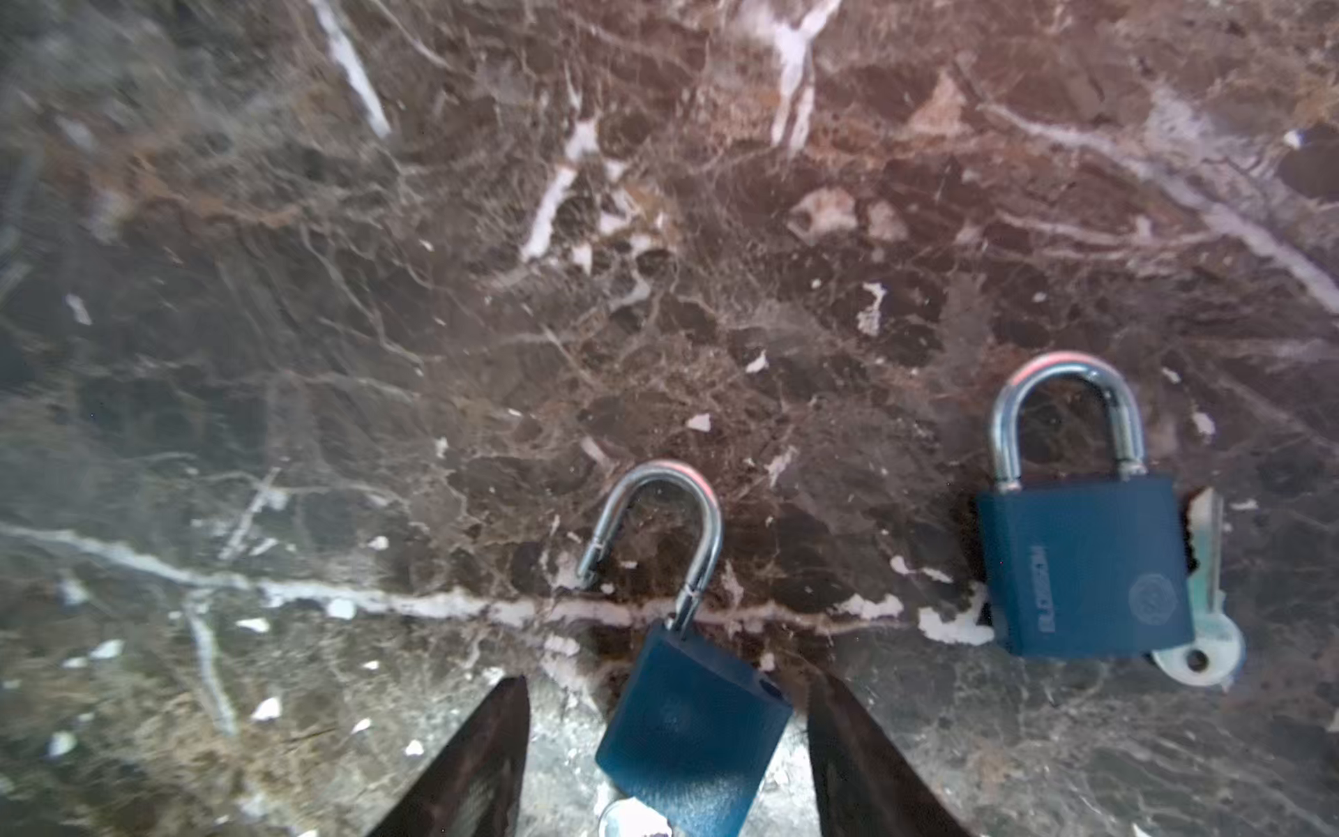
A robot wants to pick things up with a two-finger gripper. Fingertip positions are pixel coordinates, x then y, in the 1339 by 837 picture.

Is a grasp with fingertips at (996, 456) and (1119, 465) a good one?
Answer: No

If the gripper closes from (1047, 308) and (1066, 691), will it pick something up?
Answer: Yes

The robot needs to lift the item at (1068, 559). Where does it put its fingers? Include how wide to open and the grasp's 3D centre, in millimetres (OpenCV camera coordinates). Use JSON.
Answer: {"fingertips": [[925, 511], [1196, 483]], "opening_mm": 60, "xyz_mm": [92, 14, 110]}

